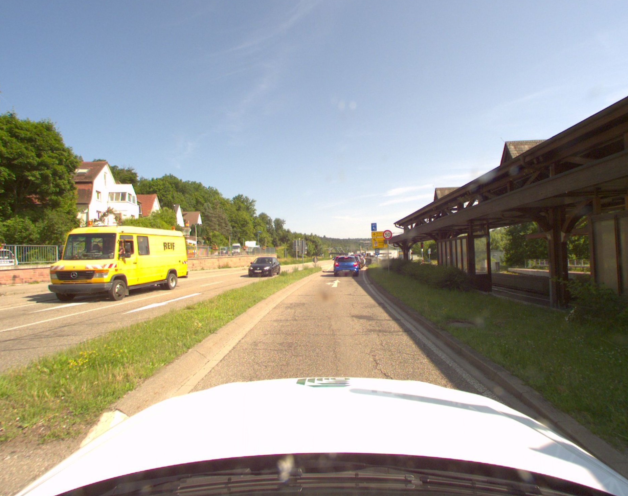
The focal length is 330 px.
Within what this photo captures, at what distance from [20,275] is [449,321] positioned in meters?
20.4

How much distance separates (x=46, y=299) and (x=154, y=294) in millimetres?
3340

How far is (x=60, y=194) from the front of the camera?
2970cm

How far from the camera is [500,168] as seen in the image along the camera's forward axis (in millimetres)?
11772

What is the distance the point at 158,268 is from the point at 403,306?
1060 cm

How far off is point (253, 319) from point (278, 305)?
84.9 inches

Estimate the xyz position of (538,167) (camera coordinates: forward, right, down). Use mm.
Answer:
(10281, 7088, -2502)

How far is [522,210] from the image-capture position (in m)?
10.1

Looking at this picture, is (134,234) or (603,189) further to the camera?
(134,234)

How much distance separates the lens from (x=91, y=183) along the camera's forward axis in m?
38.8

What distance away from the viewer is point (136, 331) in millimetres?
5545

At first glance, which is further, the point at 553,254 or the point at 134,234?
the point at 134,234

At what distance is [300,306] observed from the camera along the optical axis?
30.9 ft

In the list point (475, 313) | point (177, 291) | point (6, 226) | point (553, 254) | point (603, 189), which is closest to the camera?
point (475, 313)

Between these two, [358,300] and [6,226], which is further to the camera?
[6,226]

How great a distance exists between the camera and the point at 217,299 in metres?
9.28

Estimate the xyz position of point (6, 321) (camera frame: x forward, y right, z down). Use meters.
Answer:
(7.73, -7.14, 1.69)

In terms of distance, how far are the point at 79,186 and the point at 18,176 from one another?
9269 mm

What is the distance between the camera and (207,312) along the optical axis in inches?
273

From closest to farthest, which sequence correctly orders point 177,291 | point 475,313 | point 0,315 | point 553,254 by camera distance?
1. point 475,313
2. point 0,315
3. point 553,254
4. point 177,291

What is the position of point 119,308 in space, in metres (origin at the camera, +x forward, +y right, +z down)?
(9.28, -5.45, 1.69)

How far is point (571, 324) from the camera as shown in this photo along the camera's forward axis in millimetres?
5716

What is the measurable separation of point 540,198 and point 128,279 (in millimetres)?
13301
